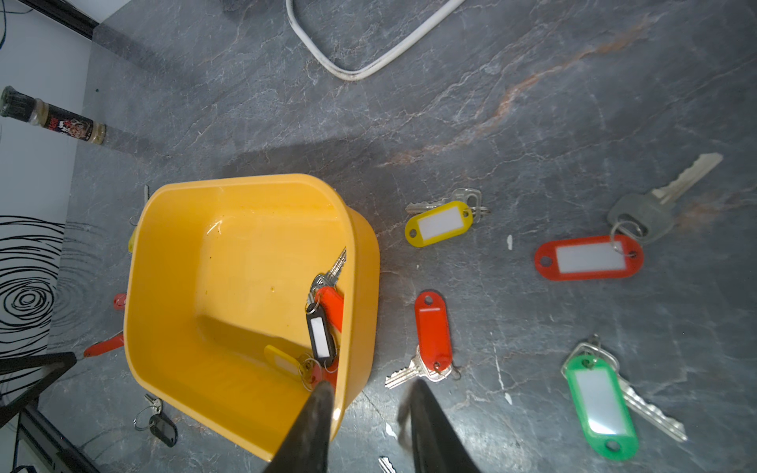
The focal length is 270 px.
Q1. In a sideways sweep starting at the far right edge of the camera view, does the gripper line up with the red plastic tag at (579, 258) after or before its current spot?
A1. before

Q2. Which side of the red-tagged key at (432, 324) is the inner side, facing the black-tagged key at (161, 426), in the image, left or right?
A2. left

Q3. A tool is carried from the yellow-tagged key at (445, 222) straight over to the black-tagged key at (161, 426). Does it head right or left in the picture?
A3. left

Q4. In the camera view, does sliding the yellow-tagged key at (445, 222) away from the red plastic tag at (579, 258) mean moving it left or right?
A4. left

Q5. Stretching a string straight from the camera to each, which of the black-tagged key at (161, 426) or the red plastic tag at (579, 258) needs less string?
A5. the red plastic tag

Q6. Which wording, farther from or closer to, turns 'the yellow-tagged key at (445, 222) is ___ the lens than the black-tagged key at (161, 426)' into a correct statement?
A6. closer to

